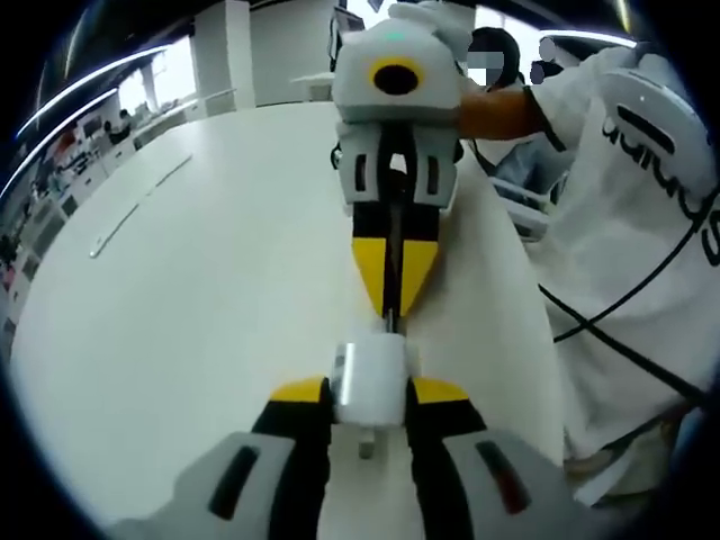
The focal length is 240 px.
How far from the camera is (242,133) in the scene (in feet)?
1.412

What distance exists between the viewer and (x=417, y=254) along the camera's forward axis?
0.138 metres

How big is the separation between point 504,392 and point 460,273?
0.103 meters

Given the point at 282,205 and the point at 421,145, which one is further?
the point at 282,205

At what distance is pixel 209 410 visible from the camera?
107 mm

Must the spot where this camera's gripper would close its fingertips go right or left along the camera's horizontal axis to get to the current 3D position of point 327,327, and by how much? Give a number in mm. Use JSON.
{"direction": "left", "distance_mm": 22}

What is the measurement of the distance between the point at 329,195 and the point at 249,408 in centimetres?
22.1

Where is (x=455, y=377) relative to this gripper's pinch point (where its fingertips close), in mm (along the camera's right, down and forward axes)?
(60, 19, 8)

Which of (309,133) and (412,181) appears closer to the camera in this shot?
(412,181)

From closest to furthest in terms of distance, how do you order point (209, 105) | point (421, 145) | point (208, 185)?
1. point (421, 145)
2. point (208, 185)
3. point (209, 105)

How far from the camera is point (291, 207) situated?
0.237 meters

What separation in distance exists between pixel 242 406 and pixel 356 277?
12.5cm

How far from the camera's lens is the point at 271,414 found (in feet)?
0.235

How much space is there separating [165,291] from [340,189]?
217mm

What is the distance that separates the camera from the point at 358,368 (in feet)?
0.321

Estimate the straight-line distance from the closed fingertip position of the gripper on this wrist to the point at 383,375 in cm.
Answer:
3.2

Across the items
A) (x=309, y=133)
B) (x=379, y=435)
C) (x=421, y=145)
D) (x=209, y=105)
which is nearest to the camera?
(x=379, y=435)

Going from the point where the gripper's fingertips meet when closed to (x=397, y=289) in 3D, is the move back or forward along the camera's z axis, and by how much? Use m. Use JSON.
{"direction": "forward", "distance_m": 0.023}

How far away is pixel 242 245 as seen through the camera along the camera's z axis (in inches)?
7.83

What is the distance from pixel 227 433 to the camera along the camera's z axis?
0.100 m

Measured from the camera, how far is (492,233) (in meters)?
0.225

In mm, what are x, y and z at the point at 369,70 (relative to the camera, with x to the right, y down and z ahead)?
(3, -105, 92)

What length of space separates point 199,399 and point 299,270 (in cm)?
12.7

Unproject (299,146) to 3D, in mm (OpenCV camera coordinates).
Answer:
(-109, -206, 350)

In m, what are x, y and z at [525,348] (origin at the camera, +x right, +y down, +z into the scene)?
(0.124, 0.060, 0.144)

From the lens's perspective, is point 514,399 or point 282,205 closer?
point 514,399

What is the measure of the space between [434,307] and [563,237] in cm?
23.4
